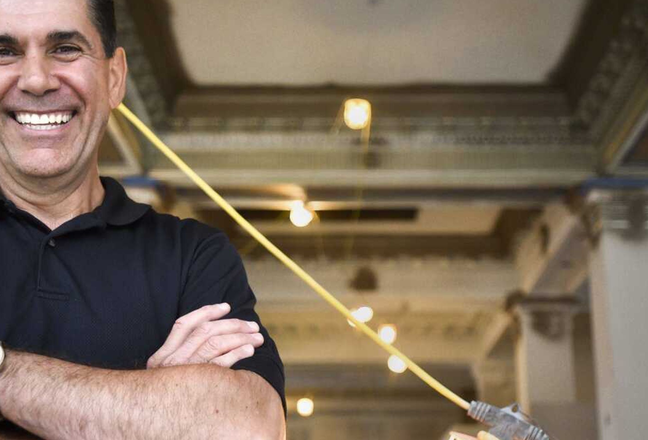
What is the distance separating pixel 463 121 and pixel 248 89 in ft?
5.50

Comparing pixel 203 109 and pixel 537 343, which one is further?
pixel 537 343

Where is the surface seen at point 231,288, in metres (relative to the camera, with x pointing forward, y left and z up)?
(1.27, 0.12, -0.09)

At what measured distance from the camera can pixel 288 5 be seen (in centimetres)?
615

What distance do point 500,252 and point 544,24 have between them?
4.24 metres

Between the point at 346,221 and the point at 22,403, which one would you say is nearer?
the point at 22,403

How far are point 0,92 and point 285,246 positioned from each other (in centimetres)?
878

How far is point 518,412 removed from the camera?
4.35 feet

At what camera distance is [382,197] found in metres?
7.80

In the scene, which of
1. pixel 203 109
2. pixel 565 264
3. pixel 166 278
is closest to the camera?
pixel 166 278

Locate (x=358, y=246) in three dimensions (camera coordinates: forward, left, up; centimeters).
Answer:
(1013, -36, -28)

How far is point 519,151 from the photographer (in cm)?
746

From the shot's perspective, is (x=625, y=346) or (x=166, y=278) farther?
(x=625, y=346)

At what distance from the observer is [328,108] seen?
7.37 m

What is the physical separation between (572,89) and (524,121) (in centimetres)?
43

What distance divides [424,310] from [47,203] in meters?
10.3

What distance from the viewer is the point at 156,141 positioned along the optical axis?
171 centimetres

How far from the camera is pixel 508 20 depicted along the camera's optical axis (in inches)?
250

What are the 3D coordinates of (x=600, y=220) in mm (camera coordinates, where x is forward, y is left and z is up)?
(7196, -2076, -4)

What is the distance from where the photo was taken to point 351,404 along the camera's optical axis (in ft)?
57.8

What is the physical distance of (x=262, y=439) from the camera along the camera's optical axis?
1.08 metres

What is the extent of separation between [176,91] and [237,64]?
62cm

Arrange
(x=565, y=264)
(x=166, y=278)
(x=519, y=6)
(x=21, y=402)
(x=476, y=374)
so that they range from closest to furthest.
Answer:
(x=21, y=402) < (x=166, y=278) < (x=519, y=6) < (x=565, y=264) < (x=476, y=374)
